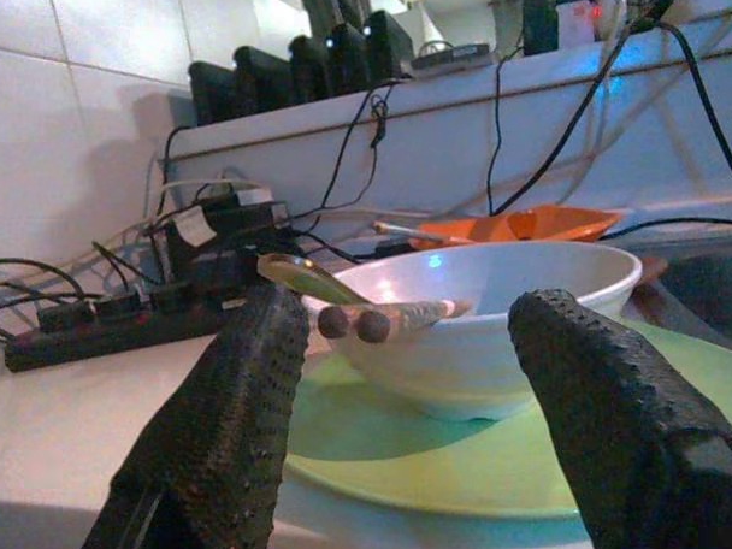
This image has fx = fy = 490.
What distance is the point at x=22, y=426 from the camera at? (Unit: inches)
approx. 12.7 in
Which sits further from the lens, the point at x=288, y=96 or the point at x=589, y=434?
the point at x=288, y=96
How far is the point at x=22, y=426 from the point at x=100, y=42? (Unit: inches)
approx. 23.3 in
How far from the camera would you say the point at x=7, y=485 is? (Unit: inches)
approx. 10.2 in
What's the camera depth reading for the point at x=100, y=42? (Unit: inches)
approx. 27.5 in
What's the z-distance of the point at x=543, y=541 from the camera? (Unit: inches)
approx. 6.3 in
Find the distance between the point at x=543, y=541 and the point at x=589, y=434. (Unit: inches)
approx. 4.5 in
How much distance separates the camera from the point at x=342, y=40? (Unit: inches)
approx. 27.8 in
